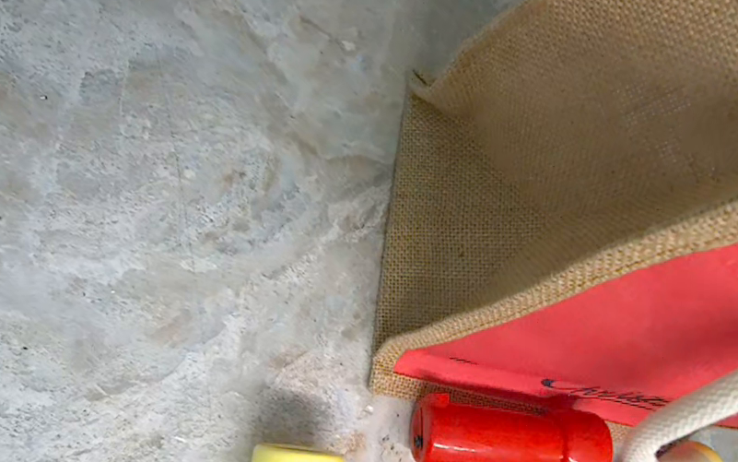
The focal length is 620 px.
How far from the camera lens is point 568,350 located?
0.260 metres

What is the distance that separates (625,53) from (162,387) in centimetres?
25.2

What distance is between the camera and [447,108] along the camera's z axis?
37.3cm

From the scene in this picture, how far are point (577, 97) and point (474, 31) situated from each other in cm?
16.0

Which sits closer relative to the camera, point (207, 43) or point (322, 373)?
point (322, 373)

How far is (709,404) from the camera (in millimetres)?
190

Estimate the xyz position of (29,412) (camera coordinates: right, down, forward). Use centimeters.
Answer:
(-15.3, 7.9, 28.4)

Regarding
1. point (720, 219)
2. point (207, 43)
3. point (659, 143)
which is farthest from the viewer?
point (207, 43)

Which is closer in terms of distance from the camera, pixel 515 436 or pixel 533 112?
pixel 533 112

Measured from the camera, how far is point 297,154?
364mm

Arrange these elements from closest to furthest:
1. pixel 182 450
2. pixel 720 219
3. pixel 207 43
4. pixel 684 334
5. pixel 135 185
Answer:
pixel 720 219
pixel 684 334
pixel 182 450
pixel 135 185
pixel 207 43

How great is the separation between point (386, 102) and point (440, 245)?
0.093 meters

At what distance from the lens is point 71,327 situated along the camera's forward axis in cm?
29.9

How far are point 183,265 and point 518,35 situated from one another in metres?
0.192

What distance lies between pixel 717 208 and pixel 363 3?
0.284 metres

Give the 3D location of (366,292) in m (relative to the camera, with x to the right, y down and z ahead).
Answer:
(-0.001, 0.036, 0.359)

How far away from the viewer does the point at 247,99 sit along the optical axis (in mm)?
361

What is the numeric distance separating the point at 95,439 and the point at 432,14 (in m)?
0.305

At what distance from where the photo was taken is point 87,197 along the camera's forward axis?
0.317 meters

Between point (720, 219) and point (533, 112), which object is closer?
point (720, 219)

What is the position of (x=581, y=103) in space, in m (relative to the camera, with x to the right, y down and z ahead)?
(0.096, -0.050, 0.284)

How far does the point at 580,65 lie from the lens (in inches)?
11.00

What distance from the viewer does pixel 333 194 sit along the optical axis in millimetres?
366
